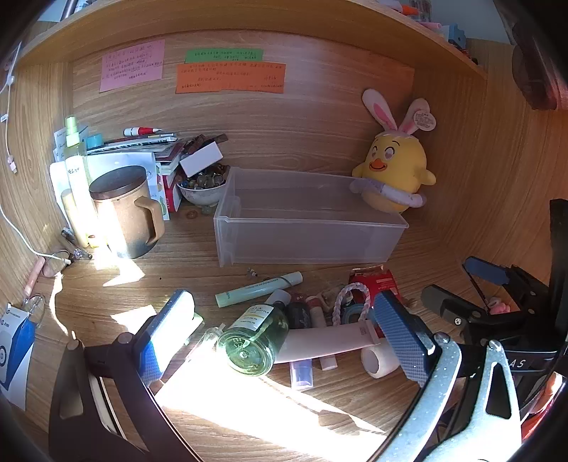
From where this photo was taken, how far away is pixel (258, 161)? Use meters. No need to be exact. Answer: Close to 0.45 m.
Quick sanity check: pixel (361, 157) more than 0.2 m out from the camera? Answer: Yes.
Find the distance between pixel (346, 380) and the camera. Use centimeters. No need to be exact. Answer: I'd say 17 cm.
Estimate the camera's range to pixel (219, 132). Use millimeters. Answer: The camera is 391 mm from pixel (219, 132).
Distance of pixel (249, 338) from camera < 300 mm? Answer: Yes.
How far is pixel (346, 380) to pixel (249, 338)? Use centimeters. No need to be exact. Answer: Roughly 12 cm in a straight line.
